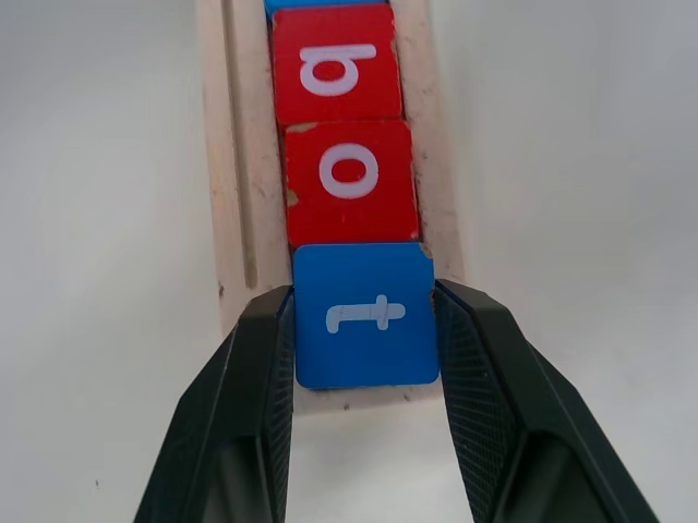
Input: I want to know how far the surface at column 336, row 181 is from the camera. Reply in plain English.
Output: Along the camera's viewing axis, the surface at column 336, row 181 is 4.3 inches out.
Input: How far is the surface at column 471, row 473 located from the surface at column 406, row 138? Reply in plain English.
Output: Measured in 3D, the distance from the surface at column 471, row 473 to the surface at column 406, row 138 is 3.1 inches.
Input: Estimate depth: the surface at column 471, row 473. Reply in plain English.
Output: Measured from the camera, the surface at column 471, row 473 is 2.9 inches away.
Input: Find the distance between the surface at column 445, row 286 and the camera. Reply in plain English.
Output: The surface at column 445, row 286 is at a depth of 3.6 inches.
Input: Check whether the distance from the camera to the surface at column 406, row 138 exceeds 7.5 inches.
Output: no
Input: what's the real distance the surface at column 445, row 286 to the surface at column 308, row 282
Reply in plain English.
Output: Between the surface at column 445, row 286 and the surface at column 308, row 282, the distance is 1.2 inches.
